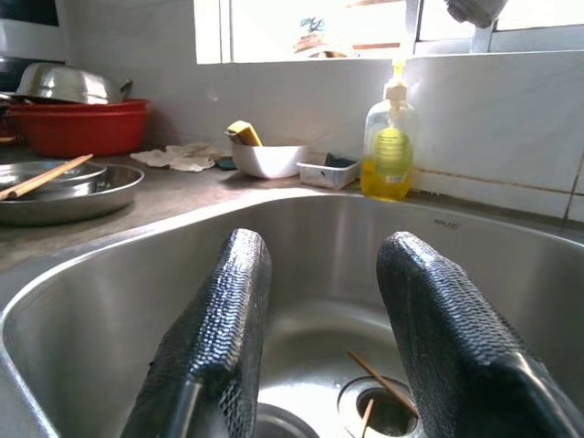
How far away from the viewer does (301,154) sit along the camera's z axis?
23.03 inches

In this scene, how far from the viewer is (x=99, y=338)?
322 millimetres

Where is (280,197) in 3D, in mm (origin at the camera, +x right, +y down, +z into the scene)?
(-16, -23, 503)

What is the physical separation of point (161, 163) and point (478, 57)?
535mm

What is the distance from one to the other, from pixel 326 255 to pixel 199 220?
0.203m

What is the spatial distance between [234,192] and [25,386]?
365mm

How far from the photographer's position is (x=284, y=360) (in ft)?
1.576

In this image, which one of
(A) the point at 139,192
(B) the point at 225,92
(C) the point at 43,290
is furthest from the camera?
(B) the point at 225,92

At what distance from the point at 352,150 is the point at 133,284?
38.4 cm

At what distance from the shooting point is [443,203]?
489mm

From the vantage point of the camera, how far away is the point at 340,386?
1.487 feet

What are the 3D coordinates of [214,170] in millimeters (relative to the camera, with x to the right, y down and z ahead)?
(-138, -79, 658)

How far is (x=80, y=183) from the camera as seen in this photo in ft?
1.325

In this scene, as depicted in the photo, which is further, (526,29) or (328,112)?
(328,112)

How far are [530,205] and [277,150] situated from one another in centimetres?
34.6

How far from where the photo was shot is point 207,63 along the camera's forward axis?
77.1cm

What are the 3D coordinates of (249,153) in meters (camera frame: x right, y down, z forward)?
(-0.066, -0.094, 0.570)

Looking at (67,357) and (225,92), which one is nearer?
(67,357)

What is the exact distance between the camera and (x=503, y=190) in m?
0.470

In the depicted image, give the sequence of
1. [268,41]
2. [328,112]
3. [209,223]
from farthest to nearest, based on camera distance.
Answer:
1. [268,41]
2. [328,112]
3. [209,223]

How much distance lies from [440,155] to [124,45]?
0.818 m

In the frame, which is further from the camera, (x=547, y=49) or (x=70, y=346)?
(x=547, y=49)

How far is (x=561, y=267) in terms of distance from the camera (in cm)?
38.0
